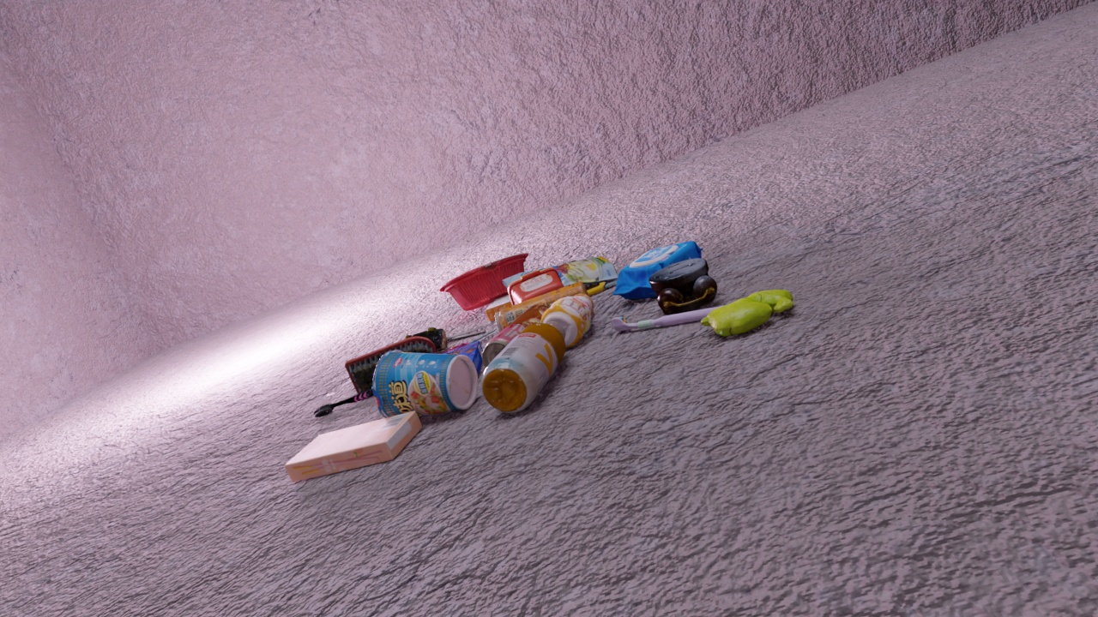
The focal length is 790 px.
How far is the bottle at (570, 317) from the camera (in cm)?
112.5
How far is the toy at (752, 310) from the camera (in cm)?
90.7
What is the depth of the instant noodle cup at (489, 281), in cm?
156.5
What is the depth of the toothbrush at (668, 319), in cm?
101.6
